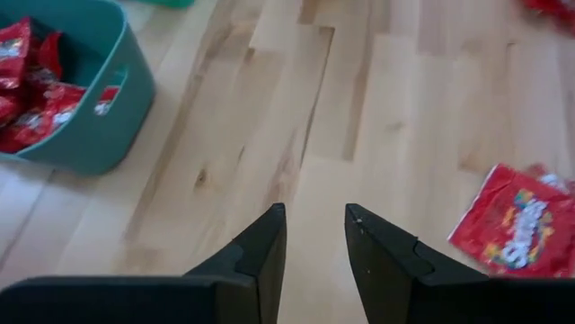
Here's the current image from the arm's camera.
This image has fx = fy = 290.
If the teal bin at (84, 148) gets towed away from the middle of the image, which side goes last, right or left? right
For a narrow frame that holds only half the photo, left or right, which half should go in so the part of the teal bin at (84, 148) is included? left
If each half of the frame held a separate inventory, which half's inventory, left or right, would contain the red packet at (16, 34)? left
